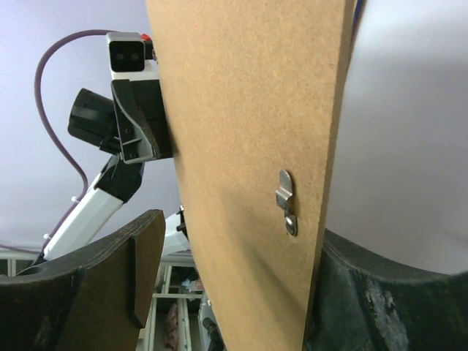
Relative to the gripper, the board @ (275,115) is on the right.
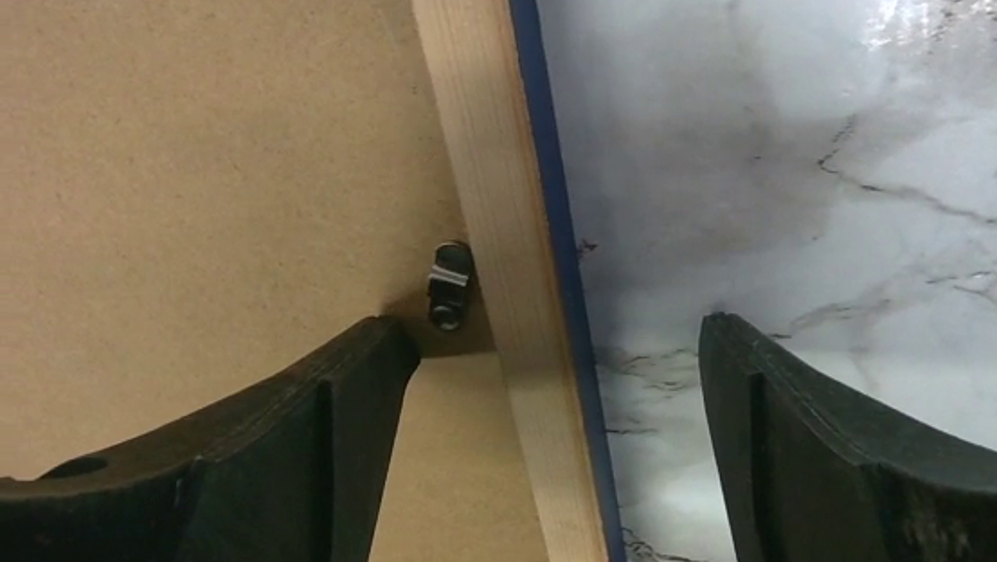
Relative to the gripper, the small black clip is on the left.
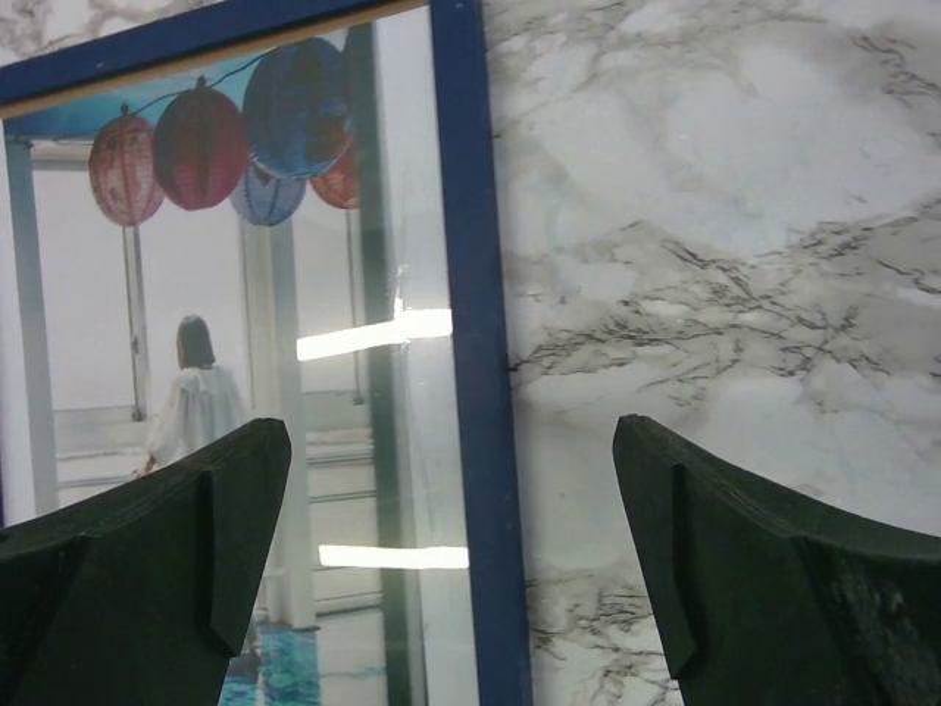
Relative to the gripper, the pane @ (296,231) is on the left.
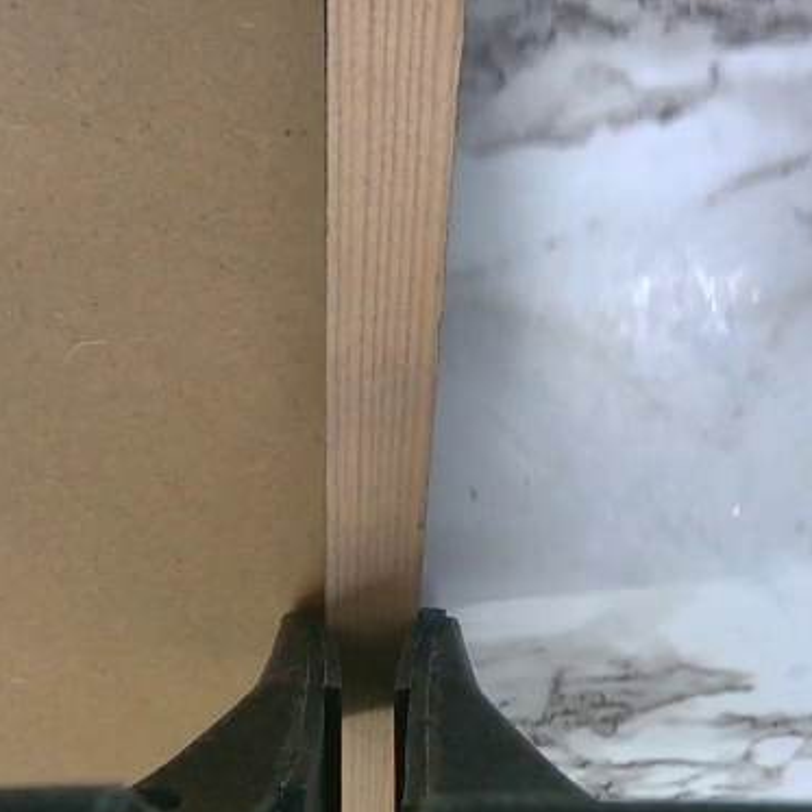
Relative to the gripper, the pane @ (767,530) is on the right.
